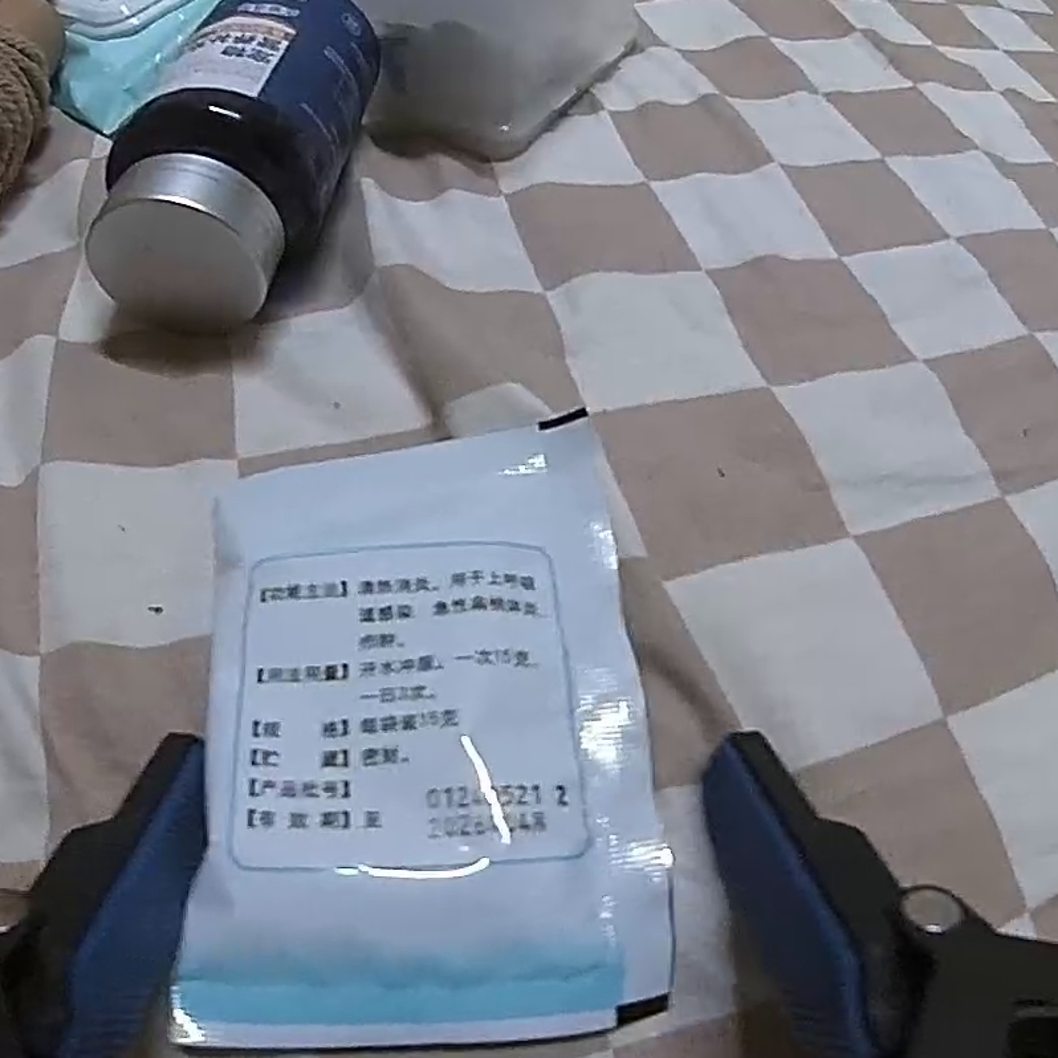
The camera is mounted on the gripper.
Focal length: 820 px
Which has less clearance from the photo's bottom edge, the teal tissue pack or the pale blue medicine sachet at pixel <431, 756>? Answer: the pale blue medicine sachet
From the viewpoint of someone standing in front of the camera but facing away from the lens, on which side, right or left, does the dark blue bottle at pixel <239, 146> sit relative to the pale blue medicine sachet at pixel <431, 756>? Answer: left
Looking at a see-through print of this image from the printed side, is the teal tissue pack to the right or left of the pale blue medicine sachet at pixel <431, 756>? Answer: left
If a pan meant to centre the dark blue bottle at pixel <239, 146> went the right way but far too far, which edge of the view would the dark blue bottle at pixel <239, 146> drift toward, right or left? Answer: right
